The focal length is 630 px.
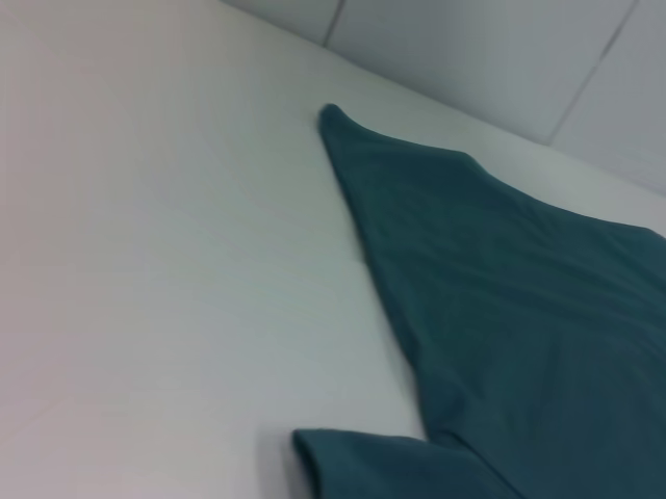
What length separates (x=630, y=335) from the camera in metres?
0.471

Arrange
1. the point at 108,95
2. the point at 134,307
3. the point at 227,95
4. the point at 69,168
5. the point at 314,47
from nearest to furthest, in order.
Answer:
the point at 134,307 → the point at 69,168 → the point at 108,95 → the point at 227,95 → the point at 314,47

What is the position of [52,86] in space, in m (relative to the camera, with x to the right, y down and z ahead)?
(-0.177, -0.108, 0.415)

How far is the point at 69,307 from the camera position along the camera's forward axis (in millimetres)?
253

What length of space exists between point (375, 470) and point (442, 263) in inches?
8.43

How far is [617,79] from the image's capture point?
945 millimetres

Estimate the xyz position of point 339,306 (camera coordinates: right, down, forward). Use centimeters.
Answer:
(0.7, 2.8, 33.9)

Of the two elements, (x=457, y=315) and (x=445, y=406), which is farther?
(x=457, y=315)

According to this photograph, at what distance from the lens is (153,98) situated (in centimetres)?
47.1

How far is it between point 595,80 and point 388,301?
2.417 ft

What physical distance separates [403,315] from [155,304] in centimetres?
14.3

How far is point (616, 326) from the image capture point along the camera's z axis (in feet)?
1.555

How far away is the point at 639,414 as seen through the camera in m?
0.374

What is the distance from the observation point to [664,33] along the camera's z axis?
2.995ft

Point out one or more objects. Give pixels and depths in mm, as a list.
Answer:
- plain white table (157,261): 304 mm

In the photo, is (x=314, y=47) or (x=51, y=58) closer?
(x=51, y=58)

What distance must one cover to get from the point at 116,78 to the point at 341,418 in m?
0.328

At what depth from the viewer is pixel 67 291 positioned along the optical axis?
0.853ft
